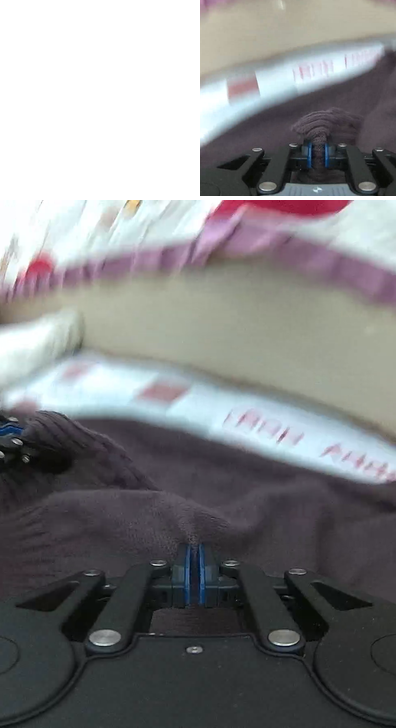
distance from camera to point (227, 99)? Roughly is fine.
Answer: 0.32 m
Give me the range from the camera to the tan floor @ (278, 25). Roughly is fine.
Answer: 0.35 m
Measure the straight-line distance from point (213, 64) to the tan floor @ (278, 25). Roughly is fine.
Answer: 0.17 m
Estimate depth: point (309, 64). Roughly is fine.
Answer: 0.40 m
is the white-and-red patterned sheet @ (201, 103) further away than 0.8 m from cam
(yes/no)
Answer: no
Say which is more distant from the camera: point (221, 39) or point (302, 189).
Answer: point (221, 39)
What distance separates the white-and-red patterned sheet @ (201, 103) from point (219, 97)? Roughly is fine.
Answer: 0.05 m
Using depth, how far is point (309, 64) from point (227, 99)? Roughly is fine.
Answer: 0.20 m
